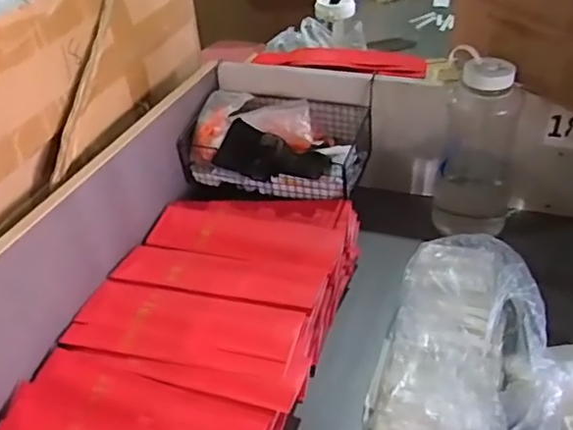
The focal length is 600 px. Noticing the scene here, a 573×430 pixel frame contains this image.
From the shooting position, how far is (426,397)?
2.019 ft

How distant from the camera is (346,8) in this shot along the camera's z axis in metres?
1.287

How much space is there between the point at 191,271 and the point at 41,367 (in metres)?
0.215

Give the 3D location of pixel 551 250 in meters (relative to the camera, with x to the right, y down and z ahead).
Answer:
(0.389, 0.053, 0.869)

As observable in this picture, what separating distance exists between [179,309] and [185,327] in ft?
0.105

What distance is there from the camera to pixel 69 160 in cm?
75.8

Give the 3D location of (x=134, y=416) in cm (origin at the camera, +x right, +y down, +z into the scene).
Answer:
(-15.9, 21.2, 63.3)

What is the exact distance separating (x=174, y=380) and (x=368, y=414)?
0.722 ft

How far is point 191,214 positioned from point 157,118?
147 mm

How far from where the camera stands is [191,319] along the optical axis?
0.735m

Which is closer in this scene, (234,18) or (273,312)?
(273,312)

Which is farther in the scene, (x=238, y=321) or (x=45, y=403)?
(x=238, y=321)

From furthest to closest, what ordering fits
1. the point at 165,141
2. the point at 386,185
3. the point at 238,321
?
the point at 386,185
the point at 165,141
the point at 238,321

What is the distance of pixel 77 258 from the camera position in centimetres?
73.0

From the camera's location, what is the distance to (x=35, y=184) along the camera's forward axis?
74.1cm

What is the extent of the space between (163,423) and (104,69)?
1.555 feet

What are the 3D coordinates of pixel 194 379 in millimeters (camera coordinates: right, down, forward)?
(-102, 183, 669)

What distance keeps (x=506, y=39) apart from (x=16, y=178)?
68.8 centimetres

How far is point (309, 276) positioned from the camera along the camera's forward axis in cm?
77.4

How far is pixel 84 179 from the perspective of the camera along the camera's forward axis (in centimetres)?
73.4

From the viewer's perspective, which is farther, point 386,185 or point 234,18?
point 234,18

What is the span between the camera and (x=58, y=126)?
0.748 m

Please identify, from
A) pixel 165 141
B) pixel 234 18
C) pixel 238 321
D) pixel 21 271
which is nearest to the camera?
pixel 21 271
